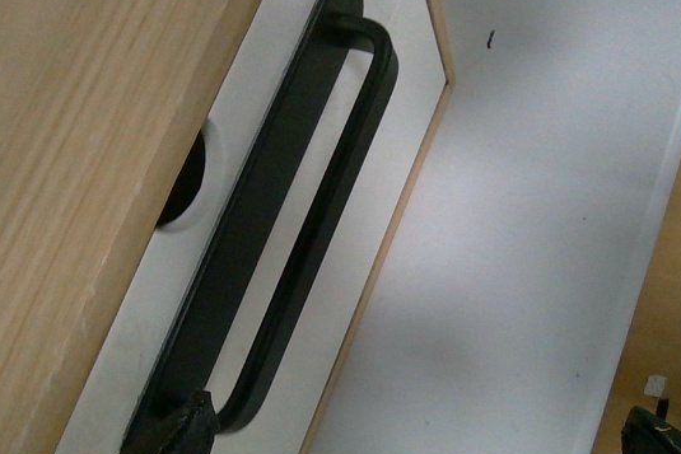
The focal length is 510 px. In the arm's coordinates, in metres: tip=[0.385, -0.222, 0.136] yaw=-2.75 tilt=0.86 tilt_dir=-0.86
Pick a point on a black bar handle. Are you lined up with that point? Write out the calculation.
Black bar handle: pixel (335, 192)
Where the gripper would land, going straight down: (494, 430)
Offset right in the image ≈ -0.038 m
Offset up in the image ≈ 0.077 m
Image right, in the arm's axes = (cos(yaw), sin(yaw)) = (cos(-2.75), sin(-2.75)) = (-0.924, -0.382)
Image up, in the arm's axes = (-sin(yaw), cos(yaw)) = (0.382, -0.924)
Move = offset right × image right + offset up × image up = -0.038 × (-0.924, -0.382) + 0.077 × (0.382, -0.924) = (0.065, -0.057) m
Target = tip + move = (0.385, -0.222) + (0.065, -0.057) = (0.450, -0.279) m
Length of the move = √(0.065² + (-0.057)²) = 0.086 m
Lined up (within 0.02 m)? 0.086 ≥ 0.02, so no
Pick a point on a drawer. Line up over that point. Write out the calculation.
Drawer: pixel (124, 365)
Where the gripper would land, going straight down: (494, 430)
Offset right in the image ≈ -0.098 m
Offset up in the image ≈ 0.014 m
Image right, in the arm's axes = (cos(yaw), sin(yaw)) = (cos(-2.75), sin(-2.75)) = (-0.924, -0.382)
Image up, in the arm's axes = (-sin(yaw), cos(yaw)) = (0.382, -0.924)
Move = offset right × image right + offset up × image up = -0.098 × (-0.924, -0.382) + 0.014 × (0.382, -0.924) = (0.096, 0.025) m
Target = tip + move = (0.385, -0.222) + (0.096, 0.025) = (0.481, -0.197) m
Length of the move = √(0.096² + 0.025²) = 0.099 m
Already lined up (within 0.02 m)? 0.099 ≥ 0.02, so no
